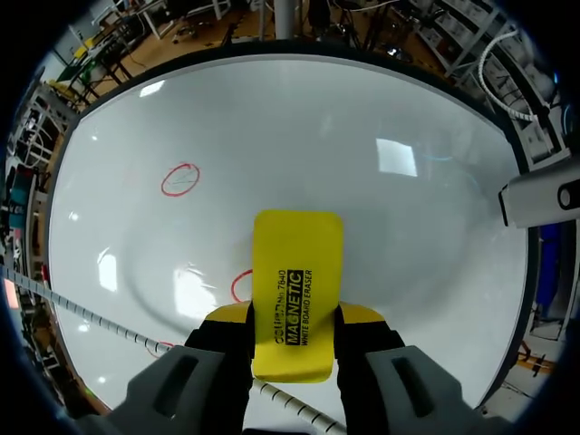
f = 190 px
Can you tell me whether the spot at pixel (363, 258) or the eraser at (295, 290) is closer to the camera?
The eraser at (295, 290)
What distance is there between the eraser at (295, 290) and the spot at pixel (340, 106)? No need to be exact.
15 centimetres
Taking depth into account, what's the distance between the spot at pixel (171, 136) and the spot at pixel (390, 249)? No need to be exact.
21 centimetres
